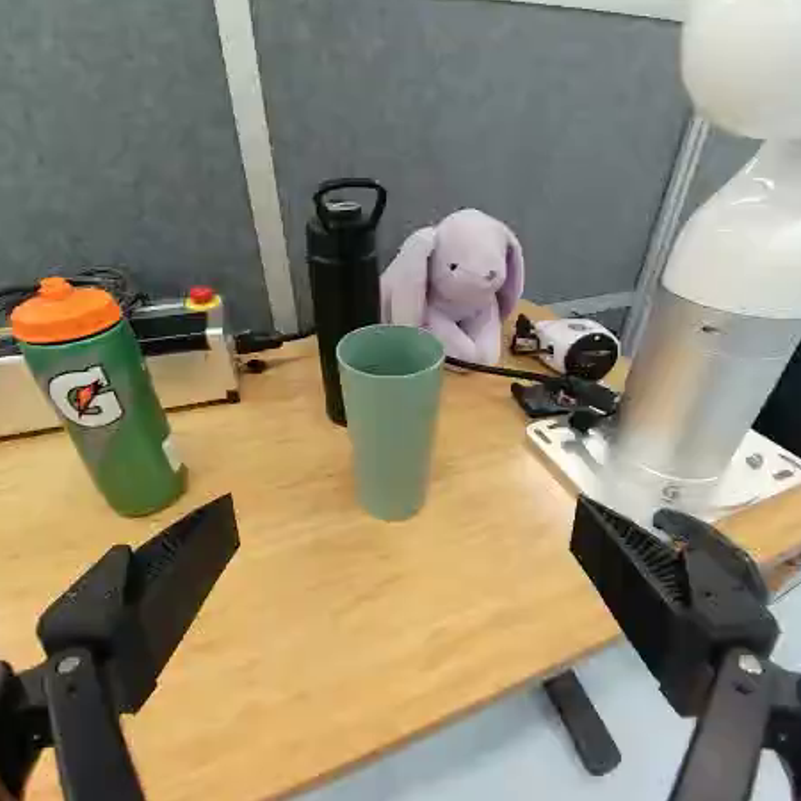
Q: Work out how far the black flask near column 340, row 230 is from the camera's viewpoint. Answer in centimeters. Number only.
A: 38
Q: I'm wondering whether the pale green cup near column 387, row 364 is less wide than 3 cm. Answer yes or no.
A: no
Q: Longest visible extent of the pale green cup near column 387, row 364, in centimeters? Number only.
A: 18
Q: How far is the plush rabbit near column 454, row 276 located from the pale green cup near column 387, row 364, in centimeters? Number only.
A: 23
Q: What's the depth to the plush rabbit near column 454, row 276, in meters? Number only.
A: 0.56
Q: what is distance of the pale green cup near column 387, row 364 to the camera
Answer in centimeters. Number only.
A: 39
